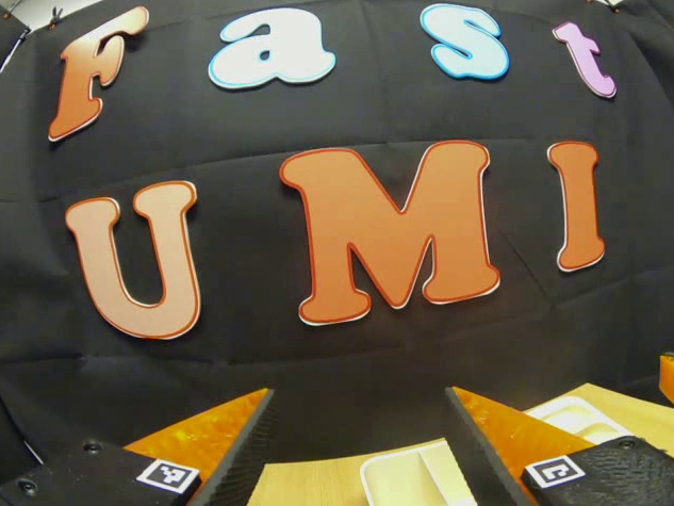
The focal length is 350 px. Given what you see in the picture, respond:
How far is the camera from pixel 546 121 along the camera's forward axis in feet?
1.92

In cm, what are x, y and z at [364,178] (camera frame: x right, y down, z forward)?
(4.5, -14.0, 55.0)

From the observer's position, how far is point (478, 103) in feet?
1.87

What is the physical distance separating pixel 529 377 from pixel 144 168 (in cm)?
92.0

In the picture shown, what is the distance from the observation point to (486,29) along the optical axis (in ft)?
1.86

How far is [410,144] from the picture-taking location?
0.56m

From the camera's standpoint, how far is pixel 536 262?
1.951 ft

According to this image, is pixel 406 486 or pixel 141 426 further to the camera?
pixel 141 426

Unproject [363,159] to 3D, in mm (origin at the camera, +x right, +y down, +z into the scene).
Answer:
(44, -179, 553)

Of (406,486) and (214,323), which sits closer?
(406,486)

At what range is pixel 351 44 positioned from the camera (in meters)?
0.55

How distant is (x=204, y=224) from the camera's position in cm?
54.6

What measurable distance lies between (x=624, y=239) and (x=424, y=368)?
61.3cm

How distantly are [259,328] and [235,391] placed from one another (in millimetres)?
166

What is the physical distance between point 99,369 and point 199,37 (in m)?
0.82

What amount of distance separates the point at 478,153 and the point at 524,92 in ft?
0.77

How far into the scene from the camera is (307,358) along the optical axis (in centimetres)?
57.8

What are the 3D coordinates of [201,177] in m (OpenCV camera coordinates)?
(-0.234, -0.144, 0.540)

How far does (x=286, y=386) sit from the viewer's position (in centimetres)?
58.7

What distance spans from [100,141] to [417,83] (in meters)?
0.64
